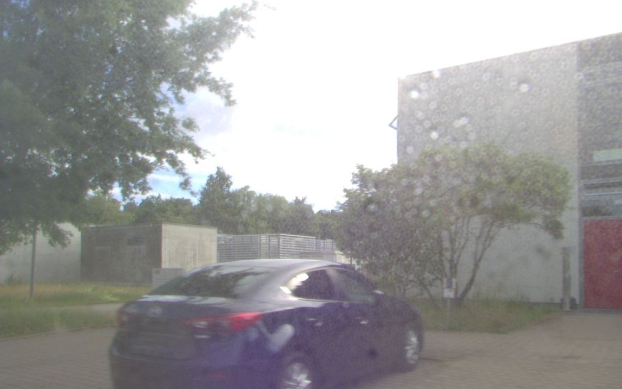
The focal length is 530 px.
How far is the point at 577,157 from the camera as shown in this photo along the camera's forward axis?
52.9 feet

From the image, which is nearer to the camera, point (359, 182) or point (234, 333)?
point (234, 333)

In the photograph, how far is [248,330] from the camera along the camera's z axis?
4346 mm

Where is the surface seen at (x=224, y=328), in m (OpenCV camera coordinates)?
(-0.70, 1.04, 4.25)

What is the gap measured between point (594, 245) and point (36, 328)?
1483cm

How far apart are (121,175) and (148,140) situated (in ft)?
11.4

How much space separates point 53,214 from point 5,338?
293 cm

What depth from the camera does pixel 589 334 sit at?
9.79m

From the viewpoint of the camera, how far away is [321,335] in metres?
4.96

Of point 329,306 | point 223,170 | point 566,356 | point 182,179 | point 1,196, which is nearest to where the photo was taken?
point 329,306

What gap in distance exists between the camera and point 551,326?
1111cm

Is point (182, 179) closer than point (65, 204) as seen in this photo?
No

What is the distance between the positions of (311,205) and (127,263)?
151 feet

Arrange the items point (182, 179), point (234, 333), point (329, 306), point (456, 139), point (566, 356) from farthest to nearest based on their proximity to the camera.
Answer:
point (456, 139) > point (182, 179) > point (566, 356) > point (329, 306) > point (234, 333)

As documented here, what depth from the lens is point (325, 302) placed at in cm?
526

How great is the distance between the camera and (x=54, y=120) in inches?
362

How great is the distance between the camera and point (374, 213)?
37.6 feet

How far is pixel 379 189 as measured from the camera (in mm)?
13126

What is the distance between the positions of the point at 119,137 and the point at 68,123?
95 cm

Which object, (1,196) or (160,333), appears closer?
(160,333)

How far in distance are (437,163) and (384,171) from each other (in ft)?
4.85

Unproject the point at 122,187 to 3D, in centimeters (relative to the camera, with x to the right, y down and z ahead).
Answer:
(-520, -16, 1499)

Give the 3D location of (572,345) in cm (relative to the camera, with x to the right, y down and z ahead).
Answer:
(440, 243, 864)
